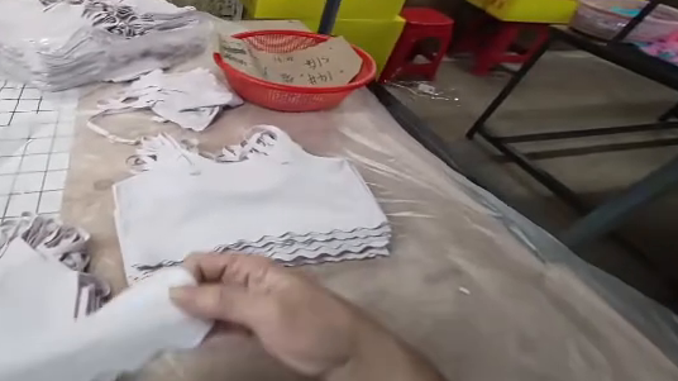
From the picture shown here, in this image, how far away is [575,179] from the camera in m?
1.74

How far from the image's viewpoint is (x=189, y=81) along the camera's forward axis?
68.2 cm

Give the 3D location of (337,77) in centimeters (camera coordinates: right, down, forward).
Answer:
(0.2, -29.5, 78.9)

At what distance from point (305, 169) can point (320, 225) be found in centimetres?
9.2

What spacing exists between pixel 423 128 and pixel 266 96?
0.30m

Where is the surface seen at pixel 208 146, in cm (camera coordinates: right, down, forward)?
(-20.1, -8.5, 60.9)

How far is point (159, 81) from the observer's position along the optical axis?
668 mm

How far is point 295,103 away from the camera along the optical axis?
2.468ft

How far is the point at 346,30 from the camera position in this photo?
1637mm

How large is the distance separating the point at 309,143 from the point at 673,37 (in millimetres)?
1435

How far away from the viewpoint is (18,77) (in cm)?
63.0

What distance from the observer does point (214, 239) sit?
0.45m

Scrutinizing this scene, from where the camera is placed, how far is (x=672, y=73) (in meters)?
1.35

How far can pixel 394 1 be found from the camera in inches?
65.75

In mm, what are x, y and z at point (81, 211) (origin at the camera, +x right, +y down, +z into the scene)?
(-324, 44, 476)
